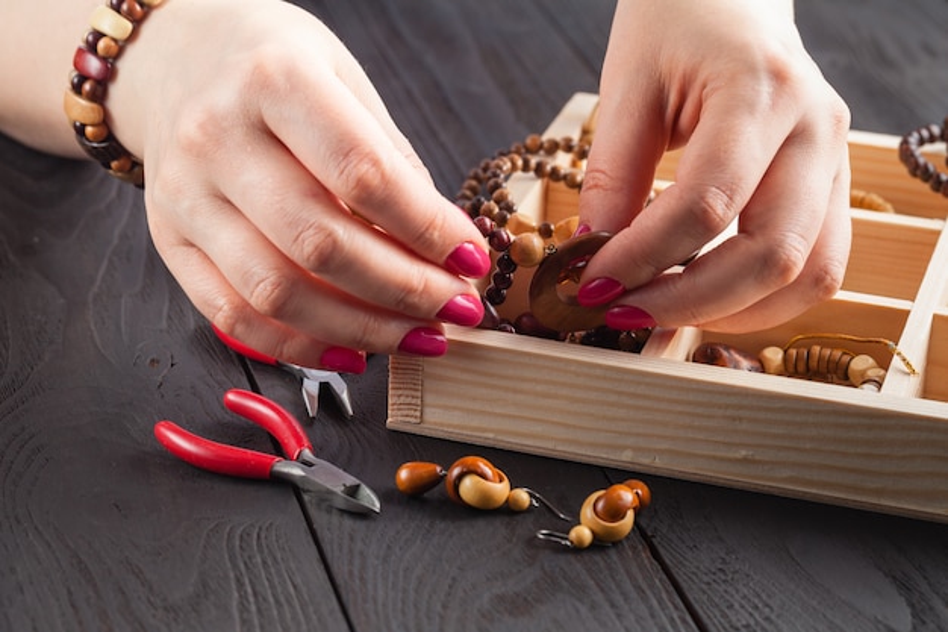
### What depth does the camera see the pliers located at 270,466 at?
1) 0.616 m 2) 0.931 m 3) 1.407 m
1)

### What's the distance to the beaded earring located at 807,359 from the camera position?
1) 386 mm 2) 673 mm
2)

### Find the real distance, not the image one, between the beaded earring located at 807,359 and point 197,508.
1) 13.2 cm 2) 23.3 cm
2)

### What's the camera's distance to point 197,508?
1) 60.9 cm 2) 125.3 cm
1)

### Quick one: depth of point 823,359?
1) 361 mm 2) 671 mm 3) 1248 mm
2)

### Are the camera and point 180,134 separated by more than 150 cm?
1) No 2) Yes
1)

